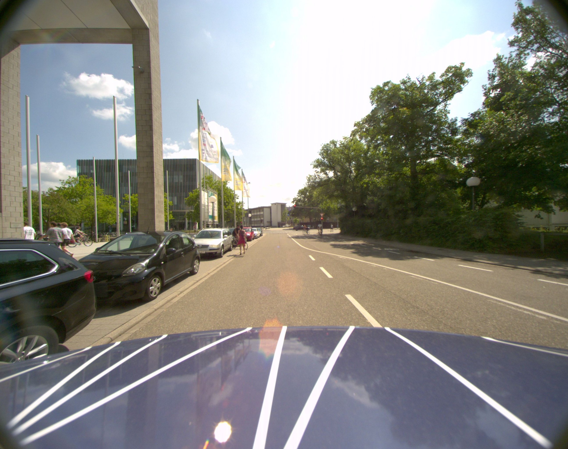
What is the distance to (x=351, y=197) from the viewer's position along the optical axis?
88.1 ft

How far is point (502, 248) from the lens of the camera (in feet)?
29.9

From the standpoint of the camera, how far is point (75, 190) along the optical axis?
39305 millimetres

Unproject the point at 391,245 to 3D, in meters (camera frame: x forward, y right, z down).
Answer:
(15.01, 8.01, 1.41)

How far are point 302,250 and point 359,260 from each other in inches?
186

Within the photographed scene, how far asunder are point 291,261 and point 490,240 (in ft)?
33.2

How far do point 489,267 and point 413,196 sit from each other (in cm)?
983

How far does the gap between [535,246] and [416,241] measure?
5618 mm

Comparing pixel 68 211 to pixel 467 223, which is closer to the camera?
pixel 467 223

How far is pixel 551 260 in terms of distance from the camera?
804 cm

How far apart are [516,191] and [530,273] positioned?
21.2ft

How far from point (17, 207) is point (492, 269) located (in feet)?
59.5

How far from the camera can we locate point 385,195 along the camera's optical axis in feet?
51.1

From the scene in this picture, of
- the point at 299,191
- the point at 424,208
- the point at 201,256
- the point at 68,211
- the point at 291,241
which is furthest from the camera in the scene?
the point at 299,191

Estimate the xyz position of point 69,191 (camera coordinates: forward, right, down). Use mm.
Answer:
(37038, -39997, -6556)

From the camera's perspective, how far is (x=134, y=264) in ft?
13.7

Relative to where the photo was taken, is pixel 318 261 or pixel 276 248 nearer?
pixel 318 261

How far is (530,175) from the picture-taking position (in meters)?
10.5

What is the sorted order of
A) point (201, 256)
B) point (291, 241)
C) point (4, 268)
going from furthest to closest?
1. point (291, 241)
2. point (201, 256)
3. point (4, 268)

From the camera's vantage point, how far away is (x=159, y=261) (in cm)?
458

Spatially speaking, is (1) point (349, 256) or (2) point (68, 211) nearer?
(1) point (349, 256)

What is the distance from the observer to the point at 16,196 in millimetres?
7873

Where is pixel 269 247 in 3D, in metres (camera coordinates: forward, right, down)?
(16.02, -1.26, 1.64)
